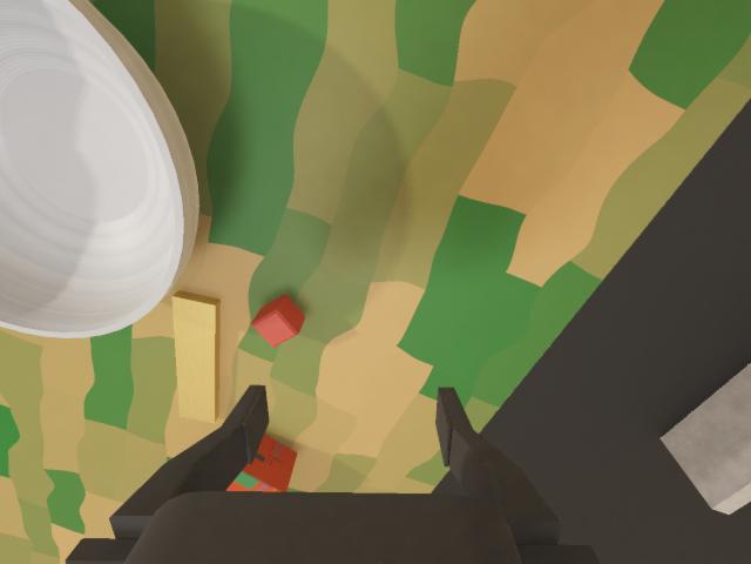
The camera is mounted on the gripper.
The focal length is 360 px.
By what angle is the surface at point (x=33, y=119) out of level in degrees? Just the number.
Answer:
0
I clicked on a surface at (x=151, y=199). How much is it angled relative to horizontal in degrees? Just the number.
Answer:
26
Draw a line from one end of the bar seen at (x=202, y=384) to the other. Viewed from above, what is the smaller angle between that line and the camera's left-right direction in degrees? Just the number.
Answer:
78
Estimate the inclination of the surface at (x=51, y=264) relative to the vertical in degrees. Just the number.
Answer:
49
